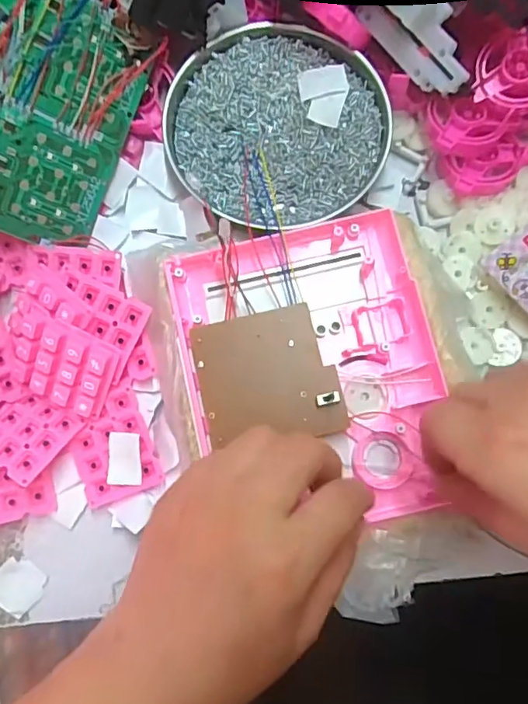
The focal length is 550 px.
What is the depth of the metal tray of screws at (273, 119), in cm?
34.6
